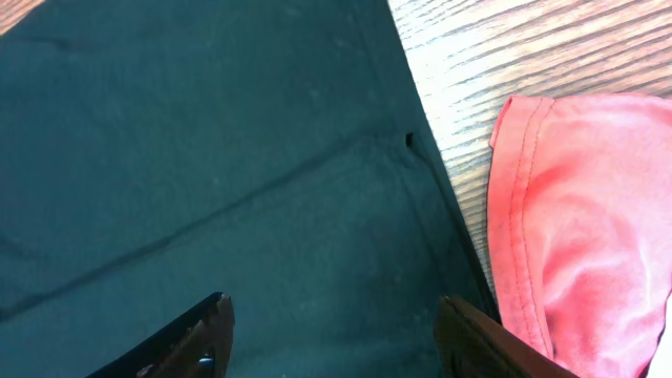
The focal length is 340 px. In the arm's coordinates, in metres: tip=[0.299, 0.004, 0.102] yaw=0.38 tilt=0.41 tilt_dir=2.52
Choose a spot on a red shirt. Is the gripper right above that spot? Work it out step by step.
Red shirt: at (578, 210)
Going straight down, the gripper lands at: (376, 230)
Gap right in the image ≈ 0.102 m
Gap up in the image ≈ 0.018 m
Image right, in the arm's axes = (cos(yaw), sin(yaw)) = (cos(0.38), sin(0.38)) = (0.929, 0.371)
Image up, in the arm's axes = (-sin(yaw), cos(yaw)) = (-0.371, 0.929)
Move = gap right * image right + gap up * image up = 0.102 * (0.929, 0.371) + 0.018 * (-0.371, 0.929) = (0.088, 0.055) m
New position = tip + move = (0.299, 0.004) + (0.088, 0.055) = (0.387, 0.059) m
Distance to move = sqrt(0.088^2 + 0.055^2) = 0.104 m
Lined up (within 0.02 m)? 0.104 >= 0.02, so no
